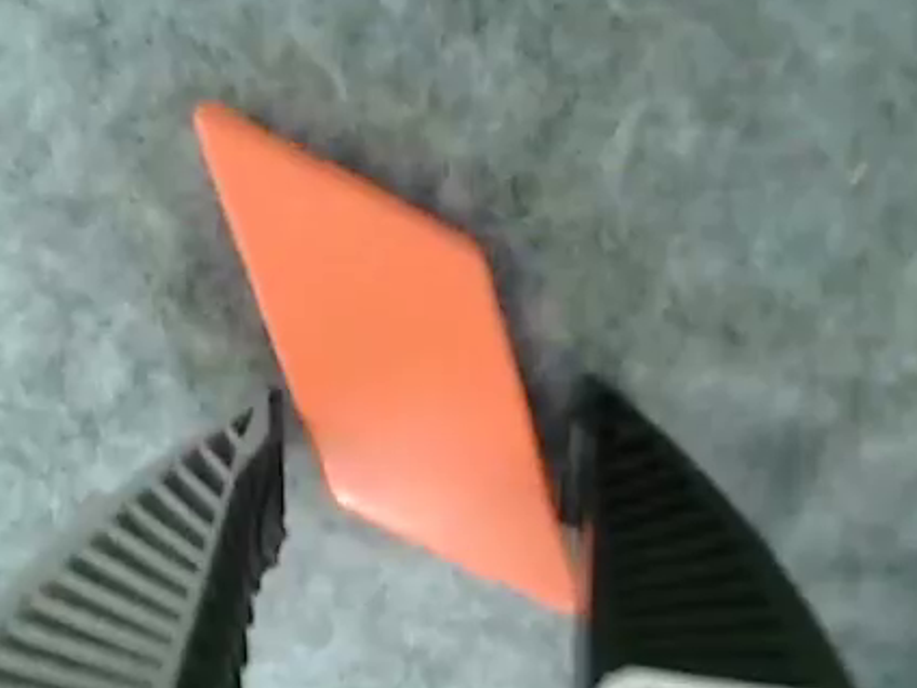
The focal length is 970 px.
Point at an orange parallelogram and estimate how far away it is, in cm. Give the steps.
Pixel: (377, 297)
Edge pixels: (293, 392), (500, 316)
Size in the image = √((500 - 293)² + (392 - 316)²) = 221 px
Physical size ≈ 2.6 cm
Depth = focal length × physical size / size in the image = 970 × 2.6 / 221 = 11.4 cm
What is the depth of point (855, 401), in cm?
12.0
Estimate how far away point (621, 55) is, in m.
0.107
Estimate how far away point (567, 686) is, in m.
0.136
